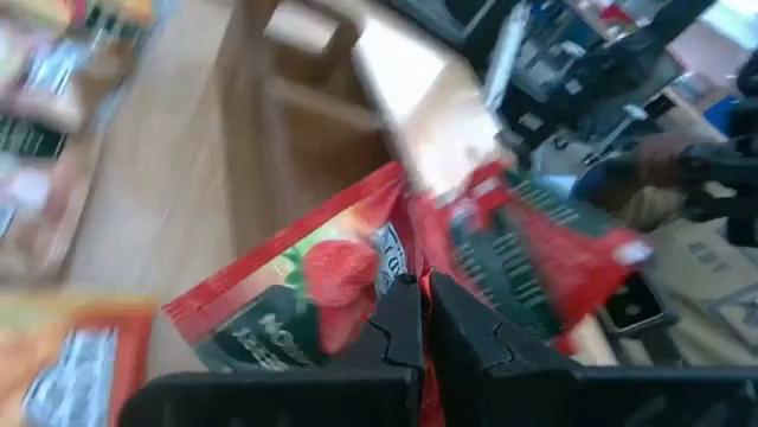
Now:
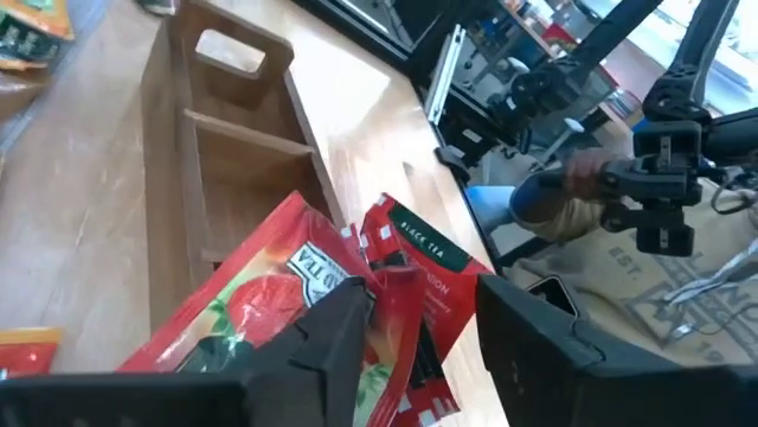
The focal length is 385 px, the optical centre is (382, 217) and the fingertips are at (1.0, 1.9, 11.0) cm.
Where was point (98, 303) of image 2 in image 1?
[186, 276]
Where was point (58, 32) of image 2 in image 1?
[141, 20]
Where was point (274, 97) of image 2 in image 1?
[341, 73]
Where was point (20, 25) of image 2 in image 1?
[109, 14]
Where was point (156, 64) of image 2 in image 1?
[232, 44]
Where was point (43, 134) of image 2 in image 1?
[132, 112]
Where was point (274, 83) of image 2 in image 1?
[341, 59]
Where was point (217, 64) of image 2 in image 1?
[285, 43]
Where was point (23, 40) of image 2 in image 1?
[110, 28]
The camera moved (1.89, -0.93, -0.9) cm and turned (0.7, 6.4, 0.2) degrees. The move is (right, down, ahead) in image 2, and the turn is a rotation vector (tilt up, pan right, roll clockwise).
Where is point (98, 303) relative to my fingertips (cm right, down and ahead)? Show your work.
Match in image 1: (186, 276)
Lens distortion: small, but the shift is too small to rely on once the turn is undone
Depth ≈ 14.8 cm
Right of the camera = (x - centre x) * depth / focal length = (98 - 382) * 14.8 / 385 = -10.9 cm
Down from the camera = (y - centre y) * depth / focal length = (303 - 217) * 14.8 / 385 = 3.3 cm
Offset = (right, down, depth) - fingertips = (-10.9, 3.3, 14.8) - (1.0, 1.9, 11.0) = (-11.9, 1.4, 3.8) cm
Would the fingertips close on that exact spot? no
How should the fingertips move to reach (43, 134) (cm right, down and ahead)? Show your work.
Match in image 1: (132, 112)
Lens distortion: small
Corrected for the turn = (132, 112) rotated by (-0.7, -6.4, -0.2) degrees = (66, 109)
Parallax in y = 109 - 134 = -25 px
Pixels from centre = 109 - 217 = -108 px
Depth = (focal length * move down - pixels from centre * move ahead) / parallax = (385 * (-0.93) - (-108) * (-0.9)) / (-25) = (-358.05 - 97.2) / (-25) = -455.25 / (-25) = 18.2 cm
Right of the camera ≈ -16.3 cm
Down from the camera ≈ -4.0 cm
Offset = (right, down, depth) - fingertips = (-16.3, -4.0, 18.2) - (1.0, 1.9, 11.0) = (-17.3, -5.9, 7.2) cm
Would the fingertips close on that exact spot? no
